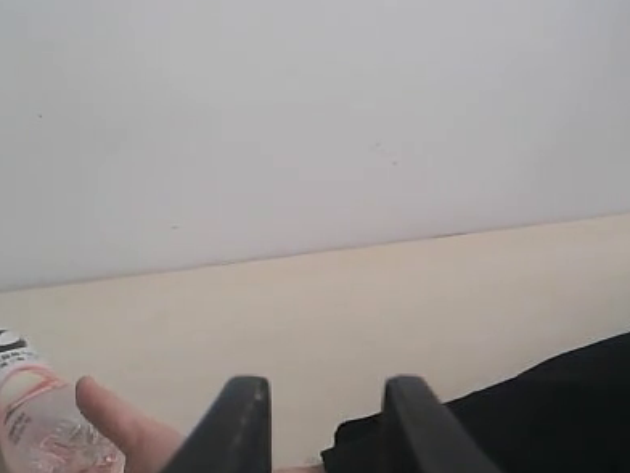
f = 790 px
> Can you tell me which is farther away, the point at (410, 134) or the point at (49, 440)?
I think the point at (410, 134).
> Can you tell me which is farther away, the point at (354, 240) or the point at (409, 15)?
I think the point at (354, 240).
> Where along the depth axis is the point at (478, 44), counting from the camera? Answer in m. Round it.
About 0.66 m from the camera.
